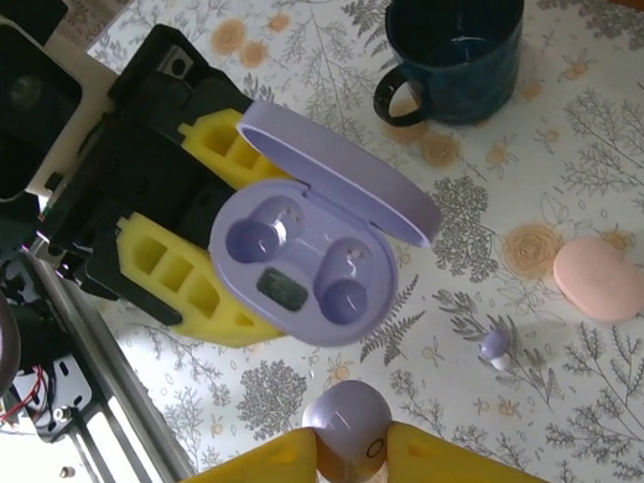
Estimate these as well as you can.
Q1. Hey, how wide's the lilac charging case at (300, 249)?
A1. approx. 5.5 cm

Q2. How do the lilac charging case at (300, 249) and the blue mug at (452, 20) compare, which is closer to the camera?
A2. the lilac charging case

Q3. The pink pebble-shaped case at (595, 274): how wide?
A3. approx. 5.9 cm

